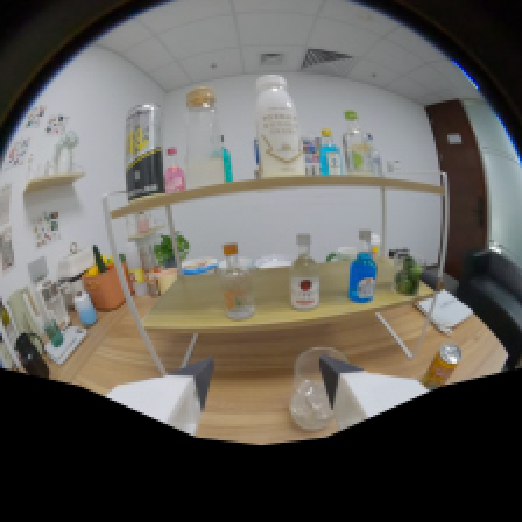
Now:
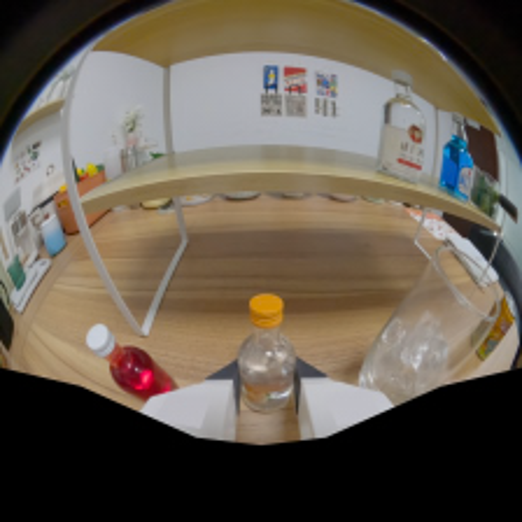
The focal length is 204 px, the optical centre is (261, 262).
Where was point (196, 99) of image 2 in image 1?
hidden
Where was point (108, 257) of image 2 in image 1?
[141, 338]
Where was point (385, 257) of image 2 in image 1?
[341, 332]
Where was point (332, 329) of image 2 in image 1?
[286, 386]
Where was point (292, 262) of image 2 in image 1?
[268, 344]
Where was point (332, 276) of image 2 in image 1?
[294, 352]
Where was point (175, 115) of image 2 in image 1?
hidden
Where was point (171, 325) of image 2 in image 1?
hidden
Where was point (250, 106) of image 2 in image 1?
hidden
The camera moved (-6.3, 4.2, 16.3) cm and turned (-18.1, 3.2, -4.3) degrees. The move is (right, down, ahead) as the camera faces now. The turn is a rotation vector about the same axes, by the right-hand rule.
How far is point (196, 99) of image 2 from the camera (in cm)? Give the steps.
Match in image 1: hidden, so can't triangulate
Depth by eye ≈ 130.6 cm
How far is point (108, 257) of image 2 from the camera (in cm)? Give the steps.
Match in image 1: (141, 338)
Lens distortion: too large to triangulate
Depth by eye ≈ 31.6 cm
